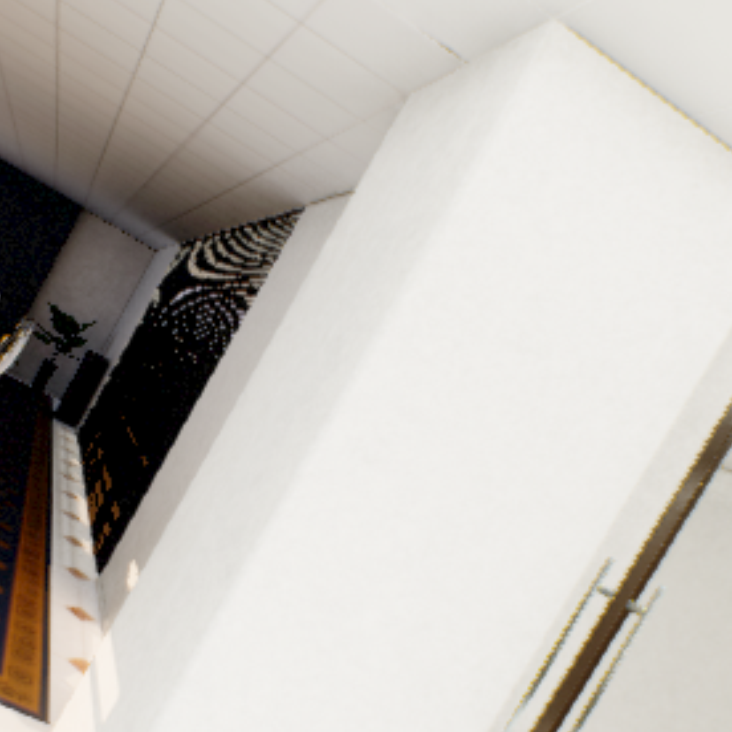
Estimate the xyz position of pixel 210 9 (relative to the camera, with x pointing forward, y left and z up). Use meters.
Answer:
(3.56, 0.67, 1.46)

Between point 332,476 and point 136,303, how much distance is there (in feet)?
35.9

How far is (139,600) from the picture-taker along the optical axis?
3.08 metres

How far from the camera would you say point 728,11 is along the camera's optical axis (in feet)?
7.28

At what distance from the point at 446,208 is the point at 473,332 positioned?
14.2 inches

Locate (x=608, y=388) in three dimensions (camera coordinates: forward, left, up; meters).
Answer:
(2.74, -0.69, -0.08)

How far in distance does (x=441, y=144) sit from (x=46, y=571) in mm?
3933

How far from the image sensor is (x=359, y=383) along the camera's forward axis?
8.06 ft

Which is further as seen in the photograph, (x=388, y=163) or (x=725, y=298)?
(x=388, y=163)

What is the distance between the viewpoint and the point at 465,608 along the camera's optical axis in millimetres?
2649

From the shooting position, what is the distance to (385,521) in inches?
99.5

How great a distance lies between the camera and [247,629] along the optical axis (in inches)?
94.8

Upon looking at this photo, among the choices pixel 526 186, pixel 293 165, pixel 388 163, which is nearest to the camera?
pixel 526 186

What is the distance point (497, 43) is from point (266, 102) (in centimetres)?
178

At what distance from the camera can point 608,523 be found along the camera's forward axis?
110 inches

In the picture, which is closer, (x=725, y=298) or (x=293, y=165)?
(x=725, y=298)

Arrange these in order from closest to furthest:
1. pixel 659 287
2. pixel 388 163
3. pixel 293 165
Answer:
pixel 659 287, pixel 388 163, pixel 293 165

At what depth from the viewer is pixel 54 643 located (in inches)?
168

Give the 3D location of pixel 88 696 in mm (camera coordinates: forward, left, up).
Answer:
(3002, 1055, -1259)

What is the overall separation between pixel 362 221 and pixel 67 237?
1157 centimetres

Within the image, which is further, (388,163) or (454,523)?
(388,163)

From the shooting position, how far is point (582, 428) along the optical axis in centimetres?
272

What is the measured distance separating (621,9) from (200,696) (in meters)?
2.15
